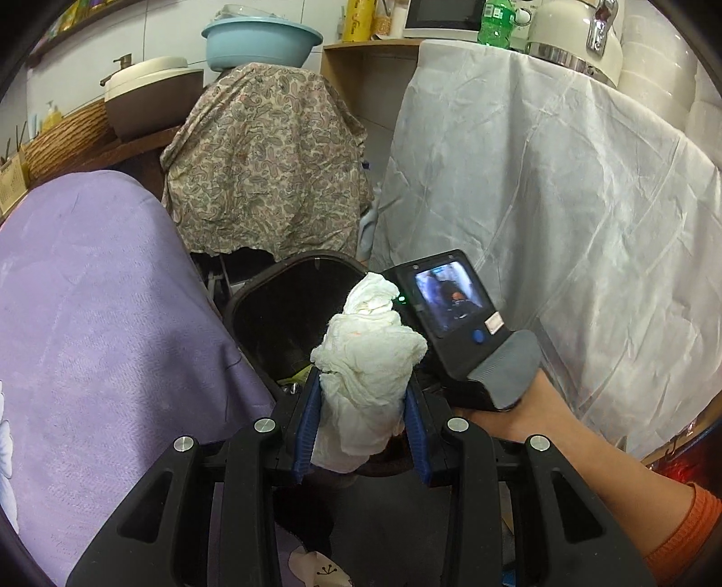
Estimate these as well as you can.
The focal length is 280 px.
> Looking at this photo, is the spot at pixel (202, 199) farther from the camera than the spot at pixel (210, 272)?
no
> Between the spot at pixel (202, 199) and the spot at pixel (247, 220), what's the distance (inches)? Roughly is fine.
6 inches
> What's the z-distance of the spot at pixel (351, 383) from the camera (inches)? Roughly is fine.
The depth is 4 inches.
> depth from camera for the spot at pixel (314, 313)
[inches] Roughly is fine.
Depth: 19 inches.
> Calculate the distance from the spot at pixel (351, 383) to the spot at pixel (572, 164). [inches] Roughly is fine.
I'd say 14 inches.
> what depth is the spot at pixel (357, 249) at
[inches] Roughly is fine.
39 inches, roughly.
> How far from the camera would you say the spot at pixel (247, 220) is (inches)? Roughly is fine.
It's roughly 27 inches from the lens.
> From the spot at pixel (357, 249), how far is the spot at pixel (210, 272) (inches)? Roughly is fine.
Around 21 inches, point to point.
